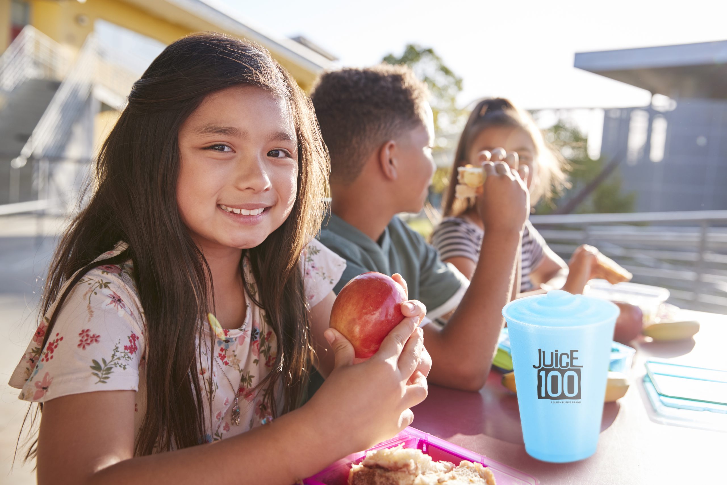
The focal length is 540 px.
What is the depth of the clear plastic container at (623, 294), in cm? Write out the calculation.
Opposite edges: (587, 282), (656, 316)
Actual span ≈ 29.7 cm
Span in pixels = √((656 − 587)² + (316 − 282)²) = 77 px
Distance = focal length × actual span / span in pixels = 540 × 29.7 / 77 = 208.3 cm
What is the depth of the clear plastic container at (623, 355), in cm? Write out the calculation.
Opposite edges: (624, 344), (618, 372)
Actual span ≈ 7.3 cm
Span in pixels = √((624 − 618)² + (372 − 344)²) = 29 px
Distance = focal length × actual span / span in pixels = 540 × 7.3 / 29 = 135.9 cm
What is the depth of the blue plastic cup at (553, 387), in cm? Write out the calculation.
Opposite edges: (559, 290), (559, 462)
Actual span ≈ 29.8 cm
Span in pixels = 462 − 290 = 172 px
Distance = focal length × actual span / span in pixels = 540 × 29.8 / 172 = 93.6 cm
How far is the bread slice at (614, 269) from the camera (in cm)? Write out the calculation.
Opposite edges: (595, 255), (631, 278)
Actual span ≈ 16.8 cm
Span in pixels = √((631 − 595)² + (278 − 255)²) = 43 px
Distance = focal length × actual span / span in pixels = 540 × 16.8 / 43 = 211.0 cm
